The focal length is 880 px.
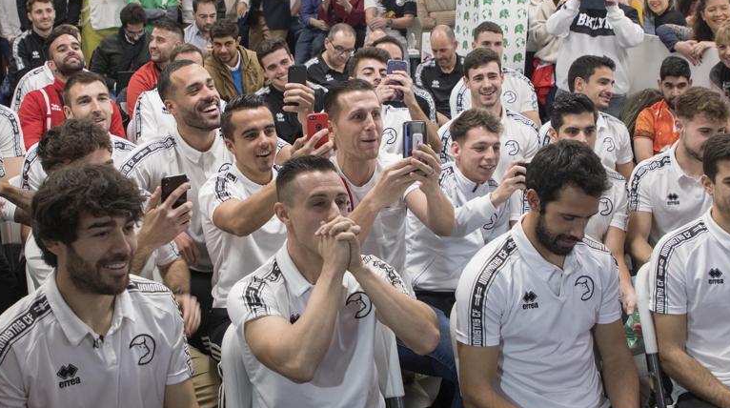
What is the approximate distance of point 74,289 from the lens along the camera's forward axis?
2074 millimetres

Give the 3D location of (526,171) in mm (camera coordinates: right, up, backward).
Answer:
(495, 102, -2768)

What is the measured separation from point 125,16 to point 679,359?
4.50m

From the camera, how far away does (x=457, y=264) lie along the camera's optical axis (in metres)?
3.44

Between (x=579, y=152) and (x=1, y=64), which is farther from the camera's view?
(x=1, y=64)

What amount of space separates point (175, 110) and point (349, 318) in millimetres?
1576

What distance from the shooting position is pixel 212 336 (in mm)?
2973

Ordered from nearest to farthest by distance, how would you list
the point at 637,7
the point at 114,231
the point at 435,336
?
the point at 114,231
the point at 435,336
the point at 637,7

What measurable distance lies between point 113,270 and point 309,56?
6.07 m

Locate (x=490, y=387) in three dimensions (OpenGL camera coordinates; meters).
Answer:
(0.35, -0.52, -2.53)

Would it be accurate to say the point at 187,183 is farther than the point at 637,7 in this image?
No

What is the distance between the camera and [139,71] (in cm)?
533

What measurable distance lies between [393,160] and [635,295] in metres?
1.04

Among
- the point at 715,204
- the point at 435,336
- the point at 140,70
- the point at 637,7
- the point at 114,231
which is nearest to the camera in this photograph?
the point at 114,231

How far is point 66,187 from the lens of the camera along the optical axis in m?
2.04

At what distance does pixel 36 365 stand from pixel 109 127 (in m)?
2.46

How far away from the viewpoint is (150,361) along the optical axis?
85.4 inches

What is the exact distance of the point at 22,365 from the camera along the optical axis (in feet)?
6.55

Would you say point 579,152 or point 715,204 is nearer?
point 579,152

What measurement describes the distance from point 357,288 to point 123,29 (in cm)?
431

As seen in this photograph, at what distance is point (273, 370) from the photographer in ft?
7.54

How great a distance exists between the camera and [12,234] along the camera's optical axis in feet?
11.4

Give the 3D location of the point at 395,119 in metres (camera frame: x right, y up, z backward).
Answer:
(0.16, 0.44, -4.58)
